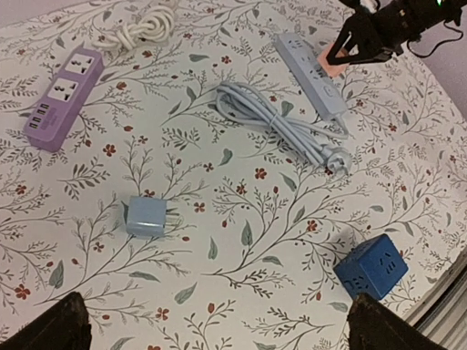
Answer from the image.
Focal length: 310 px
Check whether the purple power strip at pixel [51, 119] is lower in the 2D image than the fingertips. No.
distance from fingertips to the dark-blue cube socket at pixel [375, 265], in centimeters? Approx. 29.0 cm.
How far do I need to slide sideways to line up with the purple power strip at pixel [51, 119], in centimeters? 21.1 cm to the left.
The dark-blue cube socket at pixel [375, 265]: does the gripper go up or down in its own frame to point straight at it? Down.
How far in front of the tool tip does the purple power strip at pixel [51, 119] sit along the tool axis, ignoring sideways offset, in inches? Approx. 10.9 in.
